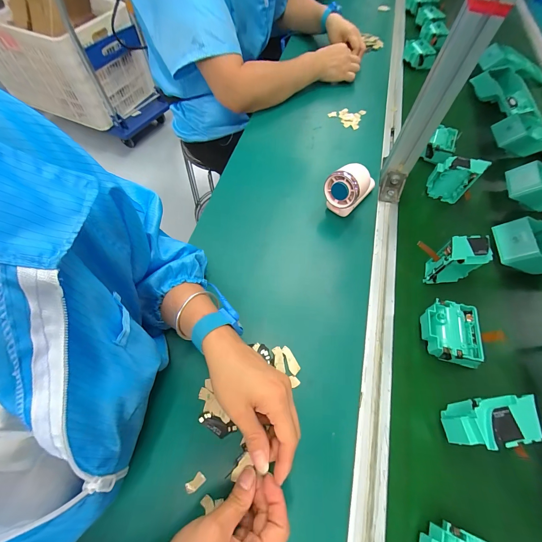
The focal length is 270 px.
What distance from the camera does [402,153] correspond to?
0.46 m

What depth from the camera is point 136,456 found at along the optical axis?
333 mm

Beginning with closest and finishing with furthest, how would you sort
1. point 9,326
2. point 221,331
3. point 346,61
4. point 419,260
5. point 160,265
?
1. point 9,326
2. point 221,331
3. point 160,265
4. point 419,260
5. point 346,61

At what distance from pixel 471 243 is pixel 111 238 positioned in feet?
1.48

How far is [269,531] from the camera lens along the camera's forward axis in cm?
22.1

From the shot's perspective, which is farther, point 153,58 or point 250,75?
point 153,58

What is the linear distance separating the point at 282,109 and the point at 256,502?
27.93 inches

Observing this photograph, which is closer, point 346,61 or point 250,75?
point 250,75

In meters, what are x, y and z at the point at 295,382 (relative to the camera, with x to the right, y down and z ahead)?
(0.032, 0.142, 0.340)

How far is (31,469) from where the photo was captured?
187 millimetres

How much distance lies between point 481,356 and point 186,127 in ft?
2.88

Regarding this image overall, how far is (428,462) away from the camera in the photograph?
31.6 cm

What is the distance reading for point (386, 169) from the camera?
0.49 metres

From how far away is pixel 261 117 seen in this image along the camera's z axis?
0.62 m

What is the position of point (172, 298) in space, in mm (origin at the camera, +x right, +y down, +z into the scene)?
(-119, 34, 321)

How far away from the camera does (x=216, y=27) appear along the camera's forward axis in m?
0.53

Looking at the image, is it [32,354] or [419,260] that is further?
[419,260]

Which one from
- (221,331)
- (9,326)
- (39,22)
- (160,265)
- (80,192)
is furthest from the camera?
(39,22)

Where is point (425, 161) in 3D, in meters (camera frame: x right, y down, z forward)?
(0.330, -0.234, 0.568)

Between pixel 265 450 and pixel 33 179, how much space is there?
0.27m

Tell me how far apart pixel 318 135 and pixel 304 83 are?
0.18 meters

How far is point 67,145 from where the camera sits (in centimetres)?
19.4

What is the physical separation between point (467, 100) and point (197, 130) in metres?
0.75
